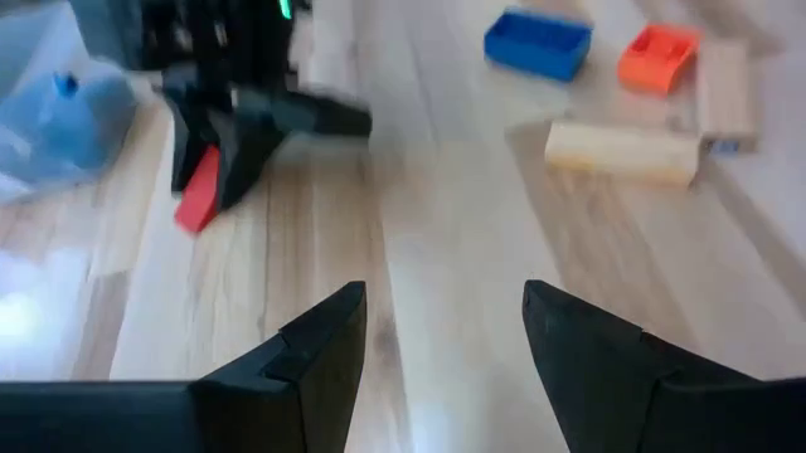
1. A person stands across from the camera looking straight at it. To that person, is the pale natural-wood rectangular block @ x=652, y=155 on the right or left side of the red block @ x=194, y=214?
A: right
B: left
B
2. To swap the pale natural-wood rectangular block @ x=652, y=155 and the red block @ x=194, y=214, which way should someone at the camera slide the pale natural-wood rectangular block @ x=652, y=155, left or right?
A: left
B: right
A
